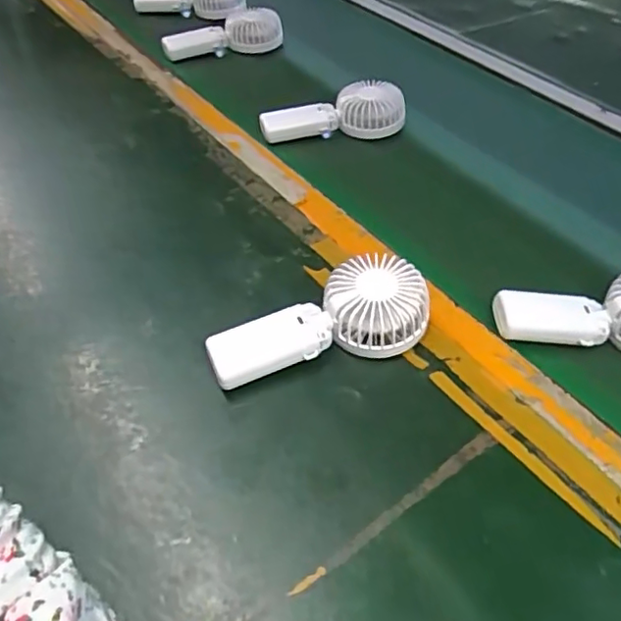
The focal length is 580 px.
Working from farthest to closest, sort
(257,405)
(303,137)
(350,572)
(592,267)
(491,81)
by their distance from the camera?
(491,81) > (303,137) > (592,267) > (257,405) > (350,572)

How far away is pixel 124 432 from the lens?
0.439 metres

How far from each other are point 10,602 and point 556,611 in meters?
0.297

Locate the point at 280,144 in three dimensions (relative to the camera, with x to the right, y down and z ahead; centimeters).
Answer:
(-3.8, -20.8, 71.3)

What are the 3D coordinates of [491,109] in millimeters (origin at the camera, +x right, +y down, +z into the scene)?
(242, -271, 749)

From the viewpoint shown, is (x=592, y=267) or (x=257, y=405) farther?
(x=592, y=267)

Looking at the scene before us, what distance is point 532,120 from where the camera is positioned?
28.73 inches

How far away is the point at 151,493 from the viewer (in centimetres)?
40.5

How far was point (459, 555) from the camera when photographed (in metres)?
0.378

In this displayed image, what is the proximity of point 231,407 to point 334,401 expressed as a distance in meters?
0.079

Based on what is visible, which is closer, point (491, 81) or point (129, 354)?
point (129, 354)

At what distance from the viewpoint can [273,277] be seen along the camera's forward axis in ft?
1.787

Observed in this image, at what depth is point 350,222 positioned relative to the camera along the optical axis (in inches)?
23.45

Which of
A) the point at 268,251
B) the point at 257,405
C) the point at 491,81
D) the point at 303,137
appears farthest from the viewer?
the point at 491,81

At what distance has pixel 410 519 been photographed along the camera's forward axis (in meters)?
0.396

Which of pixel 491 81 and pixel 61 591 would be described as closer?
pixel 61 591

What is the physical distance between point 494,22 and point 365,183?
489mm

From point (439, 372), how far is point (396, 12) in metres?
0.747

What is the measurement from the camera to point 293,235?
0.585 m

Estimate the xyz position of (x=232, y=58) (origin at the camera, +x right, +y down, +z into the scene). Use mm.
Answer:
(-121, -390, 875)

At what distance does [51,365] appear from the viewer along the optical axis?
18.72 inches

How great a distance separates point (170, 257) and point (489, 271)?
36.2 cm

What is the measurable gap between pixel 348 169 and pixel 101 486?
0.486 meters
